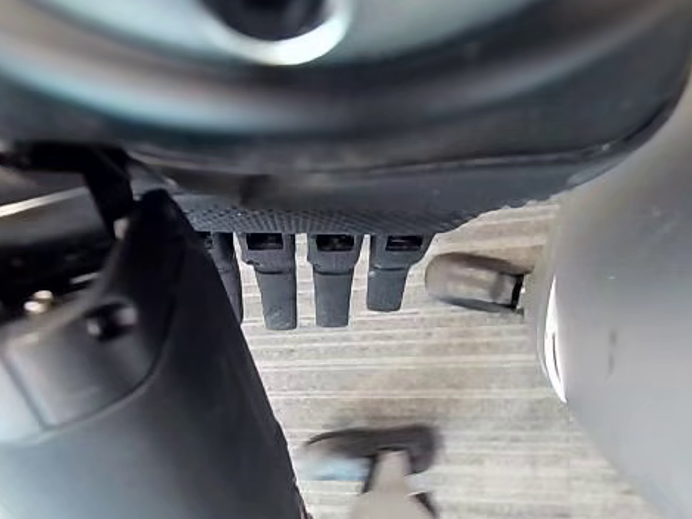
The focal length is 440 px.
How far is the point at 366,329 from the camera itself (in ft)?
2.297

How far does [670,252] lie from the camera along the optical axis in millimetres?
170

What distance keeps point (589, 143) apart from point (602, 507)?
0.783 meters

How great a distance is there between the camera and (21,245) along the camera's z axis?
55mm

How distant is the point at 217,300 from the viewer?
70 millimetres

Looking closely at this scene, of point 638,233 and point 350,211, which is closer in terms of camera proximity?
point 350,211

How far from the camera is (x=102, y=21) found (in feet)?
0.150

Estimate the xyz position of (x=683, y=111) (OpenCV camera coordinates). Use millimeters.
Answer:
(125, -55, 175)

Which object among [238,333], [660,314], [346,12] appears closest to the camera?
[346,12]

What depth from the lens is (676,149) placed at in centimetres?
17.2

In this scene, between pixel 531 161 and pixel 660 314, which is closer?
pixel 531 161

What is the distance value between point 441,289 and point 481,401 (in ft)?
0.620

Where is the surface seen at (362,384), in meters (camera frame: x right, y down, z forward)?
(0.024, 0.197, 0.699)

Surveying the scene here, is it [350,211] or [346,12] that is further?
[350,211]

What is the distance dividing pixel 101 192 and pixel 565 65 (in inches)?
2.33

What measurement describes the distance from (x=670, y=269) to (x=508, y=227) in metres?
0.481

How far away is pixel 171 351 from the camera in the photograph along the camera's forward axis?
59 millimetres

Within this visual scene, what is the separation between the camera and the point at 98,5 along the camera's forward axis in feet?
0.147

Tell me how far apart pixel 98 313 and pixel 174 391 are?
0.60 inches

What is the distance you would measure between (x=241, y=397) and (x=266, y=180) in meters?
0.035

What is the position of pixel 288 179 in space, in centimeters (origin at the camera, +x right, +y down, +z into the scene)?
(-0.8, -1.2, 6.5)

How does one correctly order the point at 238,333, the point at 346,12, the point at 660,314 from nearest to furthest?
the point at 346,12 < the point at 238,333 < the point at 660,314

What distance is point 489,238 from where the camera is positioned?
2.096 feet
